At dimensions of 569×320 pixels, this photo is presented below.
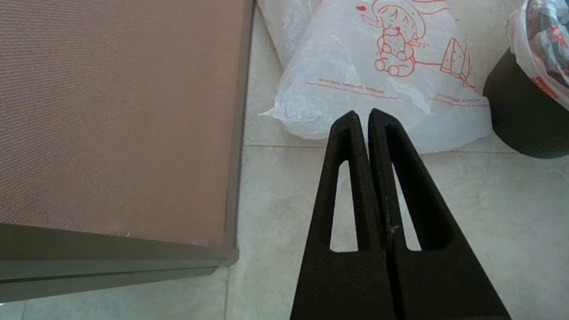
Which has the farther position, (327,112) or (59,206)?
(327,112)

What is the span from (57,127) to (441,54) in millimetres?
559

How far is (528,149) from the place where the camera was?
2.109 ft

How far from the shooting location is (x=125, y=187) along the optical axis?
0.324 m

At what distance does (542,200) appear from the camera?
2.150ft

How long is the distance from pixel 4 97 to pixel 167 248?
0.203m

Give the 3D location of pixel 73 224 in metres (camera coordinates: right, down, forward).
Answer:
(-0.123, 0.037, 0.264)

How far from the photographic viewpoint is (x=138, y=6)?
327 mm

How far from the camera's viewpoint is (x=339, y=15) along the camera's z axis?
0.618m

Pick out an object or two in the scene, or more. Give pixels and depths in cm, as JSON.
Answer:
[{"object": "bin", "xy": [530, 118], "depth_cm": 56.9}, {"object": "new bag", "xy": [369, 48], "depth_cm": 60.1}]

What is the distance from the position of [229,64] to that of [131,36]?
11.39 inches

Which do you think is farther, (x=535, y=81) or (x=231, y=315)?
(x=231, y=315)

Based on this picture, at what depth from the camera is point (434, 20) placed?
26.00 inches

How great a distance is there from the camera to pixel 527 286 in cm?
63.1

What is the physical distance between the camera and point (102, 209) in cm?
29.4

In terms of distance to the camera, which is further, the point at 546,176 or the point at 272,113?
the point at 546,176

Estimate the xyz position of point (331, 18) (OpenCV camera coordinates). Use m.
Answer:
(0.069, -0.208, 0.609)

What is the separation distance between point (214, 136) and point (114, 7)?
26.1 cm
